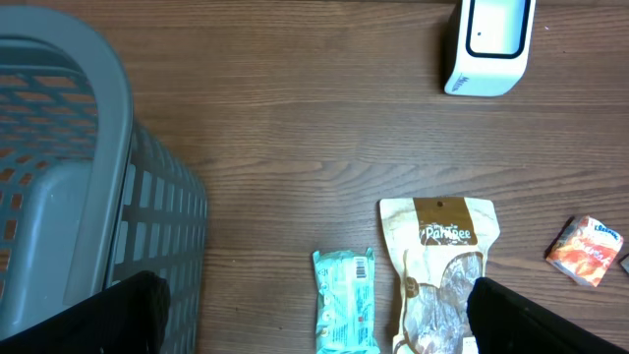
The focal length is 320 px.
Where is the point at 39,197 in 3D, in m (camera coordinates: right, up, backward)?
(-0.337, -0.023, -0.385)

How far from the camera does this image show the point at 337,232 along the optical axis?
42.4cm

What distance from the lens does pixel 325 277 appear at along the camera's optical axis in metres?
0.393

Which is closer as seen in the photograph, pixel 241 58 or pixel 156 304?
pixel 156 304

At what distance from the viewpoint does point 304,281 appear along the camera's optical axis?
414mm

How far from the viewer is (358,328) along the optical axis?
1.236 feet

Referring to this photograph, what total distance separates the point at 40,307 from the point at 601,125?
75.7 centimetres

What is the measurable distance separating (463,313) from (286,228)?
0.773 ft

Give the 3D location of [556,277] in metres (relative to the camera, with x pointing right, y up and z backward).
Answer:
(0.313, -0.129, -0.411)

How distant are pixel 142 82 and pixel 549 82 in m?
0.595

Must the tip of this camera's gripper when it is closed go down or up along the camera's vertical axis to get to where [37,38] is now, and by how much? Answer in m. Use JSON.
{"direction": "up", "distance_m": 0.095}

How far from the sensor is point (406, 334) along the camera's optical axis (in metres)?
0.365

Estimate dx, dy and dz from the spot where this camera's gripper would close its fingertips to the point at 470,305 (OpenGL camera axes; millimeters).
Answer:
(48, -5, -1)

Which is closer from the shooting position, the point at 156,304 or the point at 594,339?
the point at 594,339

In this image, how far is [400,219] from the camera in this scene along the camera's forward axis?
1.311 ft

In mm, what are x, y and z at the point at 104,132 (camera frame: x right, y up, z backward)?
(-89, 19, -133)

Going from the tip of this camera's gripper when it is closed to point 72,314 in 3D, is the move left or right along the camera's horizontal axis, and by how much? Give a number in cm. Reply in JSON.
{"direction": "left", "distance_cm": 5.0}

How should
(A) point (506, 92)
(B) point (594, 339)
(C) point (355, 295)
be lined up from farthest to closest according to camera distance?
1. (A) point (506, 92)
2. (C) point (355, 295)
3. (B) point (594, 339)

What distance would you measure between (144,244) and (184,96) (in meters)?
0.300

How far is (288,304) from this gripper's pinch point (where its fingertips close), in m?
0.341

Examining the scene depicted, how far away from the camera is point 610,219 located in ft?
1.387

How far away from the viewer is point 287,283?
1.357 ft

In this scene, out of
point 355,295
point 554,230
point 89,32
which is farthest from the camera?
point 554,230

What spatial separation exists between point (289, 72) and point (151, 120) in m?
0.210

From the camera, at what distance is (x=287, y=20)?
1.578 ft

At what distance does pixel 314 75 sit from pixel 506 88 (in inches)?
10.32

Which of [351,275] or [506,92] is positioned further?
[506,92]
